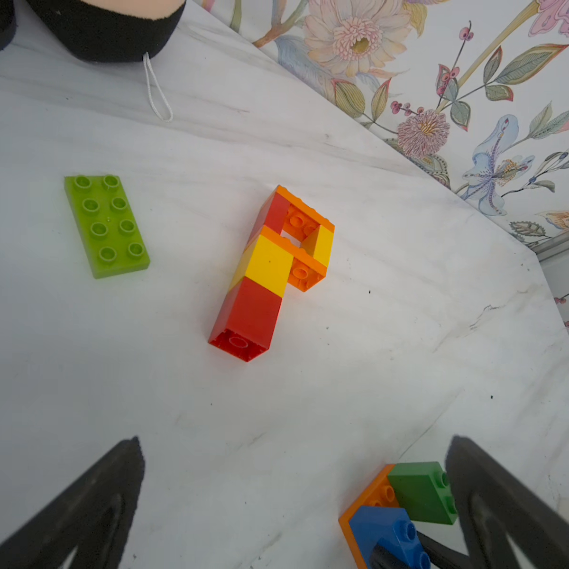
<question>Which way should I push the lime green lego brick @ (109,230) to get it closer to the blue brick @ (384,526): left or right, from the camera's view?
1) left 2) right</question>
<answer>2</answer>
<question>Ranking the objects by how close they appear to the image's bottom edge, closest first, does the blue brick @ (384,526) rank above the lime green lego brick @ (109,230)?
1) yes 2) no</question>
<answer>1</answer>
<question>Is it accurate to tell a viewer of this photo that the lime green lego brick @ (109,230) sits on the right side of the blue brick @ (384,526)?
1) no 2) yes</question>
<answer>1</answer>
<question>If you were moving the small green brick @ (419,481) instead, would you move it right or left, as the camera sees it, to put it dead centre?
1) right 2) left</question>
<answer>2</answer>
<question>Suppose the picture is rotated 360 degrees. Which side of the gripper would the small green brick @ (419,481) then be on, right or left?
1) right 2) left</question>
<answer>1</answer>
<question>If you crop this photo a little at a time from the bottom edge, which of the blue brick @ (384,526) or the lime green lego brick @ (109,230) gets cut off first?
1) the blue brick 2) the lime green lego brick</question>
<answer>1</answer>
